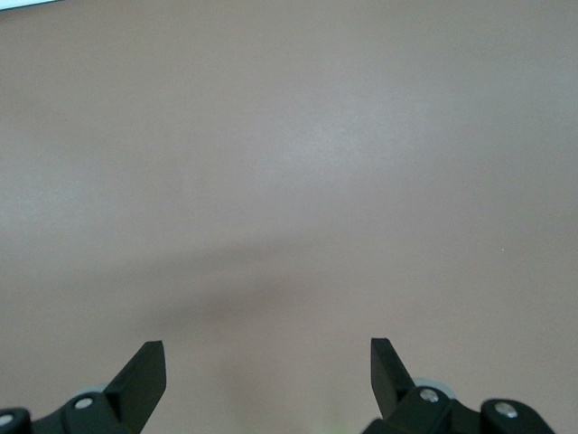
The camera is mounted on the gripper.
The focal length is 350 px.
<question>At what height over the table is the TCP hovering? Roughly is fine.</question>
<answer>The tool tip's height over the table is 49 centimeters.</answer>
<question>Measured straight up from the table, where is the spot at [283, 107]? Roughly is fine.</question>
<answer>The spot at [283, 107] is 0 centimeters above the table.</answer>
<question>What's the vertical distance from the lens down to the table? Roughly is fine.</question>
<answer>The lens's height over the table is 65 centimeters.</answer>
